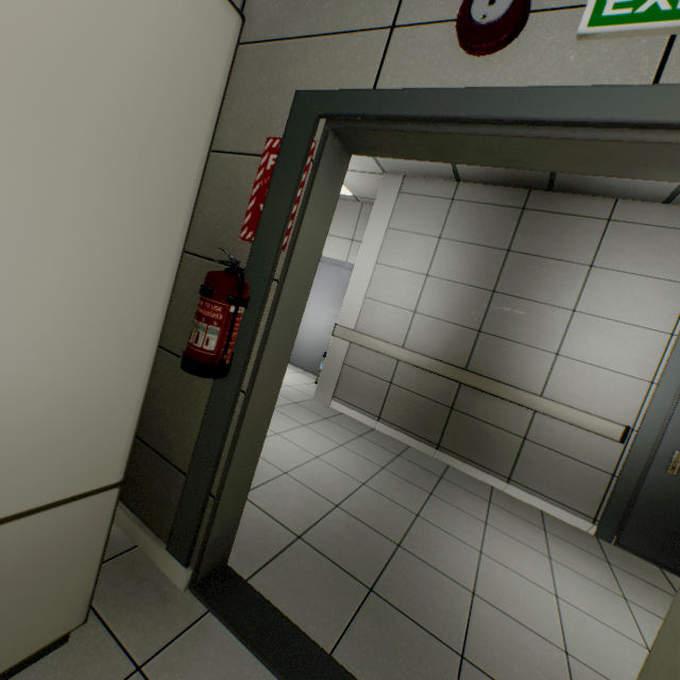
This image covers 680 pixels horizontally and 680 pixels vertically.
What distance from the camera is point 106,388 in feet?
3.23

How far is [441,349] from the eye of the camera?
4.20 metres

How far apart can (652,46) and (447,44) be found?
0.56 metres

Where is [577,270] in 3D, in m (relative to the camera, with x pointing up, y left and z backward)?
(0.74, -2.51, -3.60)

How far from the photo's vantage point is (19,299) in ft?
2.48

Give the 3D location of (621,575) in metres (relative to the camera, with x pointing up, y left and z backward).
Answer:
(-1.95, -2.33, -2.82)

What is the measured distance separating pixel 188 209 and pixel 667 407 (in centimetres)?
428

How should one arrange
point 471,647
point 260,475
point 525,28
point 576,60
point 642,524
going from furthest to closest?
point 642,524, point 260,475, point 471,647, point 525,28, point 576,60

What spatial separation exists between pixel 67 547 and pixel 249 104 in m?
1.80

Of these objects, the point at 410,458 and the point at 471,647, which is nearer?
the point at 471,647

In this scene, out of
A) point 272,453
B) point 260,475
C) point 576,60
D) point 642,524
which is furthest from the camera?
point 642,524

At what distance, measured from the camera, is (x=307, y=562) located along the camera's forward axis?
1.91 metres

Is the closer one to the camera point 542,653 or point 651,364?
point 542,653

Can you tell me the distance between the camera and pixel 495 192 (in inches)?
158

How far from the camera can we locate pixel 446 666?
156 centimetres

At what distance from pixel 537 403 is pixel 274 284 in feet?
11.2

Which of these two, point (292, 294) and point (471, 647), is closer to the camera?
point (292, 294)

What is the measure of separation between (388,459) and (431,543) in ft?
4.06

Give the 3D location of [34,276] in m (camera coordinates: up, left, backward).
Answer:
(0.14, 0.69, -0.76)

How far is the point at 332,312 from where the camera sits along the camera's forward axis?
6.34 meters

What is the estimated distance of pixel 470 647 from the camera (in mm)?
1697

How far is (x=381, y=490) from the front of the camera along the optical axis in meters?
2.96

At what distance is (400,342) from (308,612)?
10.6 feet
